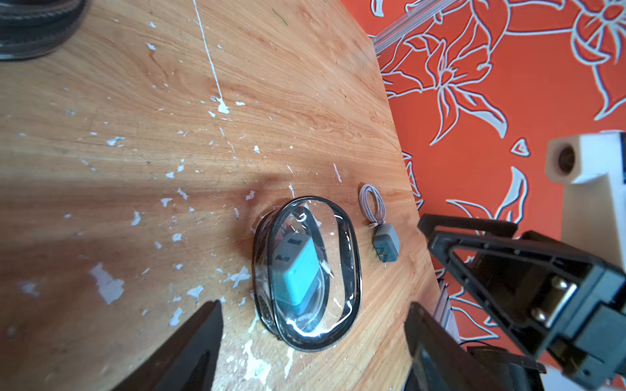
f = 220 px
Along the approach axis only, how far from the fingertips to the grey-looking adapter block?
204 mm.
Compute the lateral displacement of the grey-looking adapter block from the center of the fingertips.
106 mm right.
